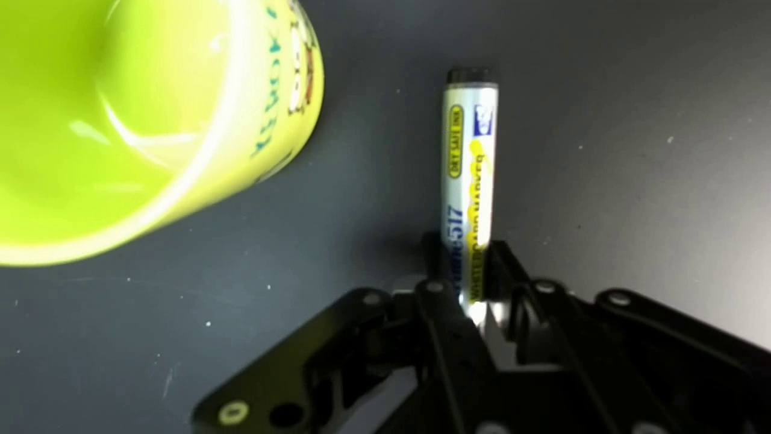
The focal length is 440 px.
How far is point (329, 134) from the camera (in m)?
0.169
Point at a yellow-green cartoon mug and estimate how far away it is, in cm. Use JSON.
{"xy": [161, 91], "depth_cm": 15.8}
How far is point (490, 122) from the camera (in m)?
0.149
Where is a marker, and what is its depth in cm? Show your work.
Pixel: (470, 107)
Edges: (441, 193), (492, 195)
Span in pixels = sqrt((492 - 441)^2 + (195 - 193)^2) = 51 px
True span ≈ 1.8 cm
Depth = focal length * true span / span in pixels = 440 * 1.8 / 51 = 15.5 cm
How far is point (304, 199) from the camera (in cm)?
17.5
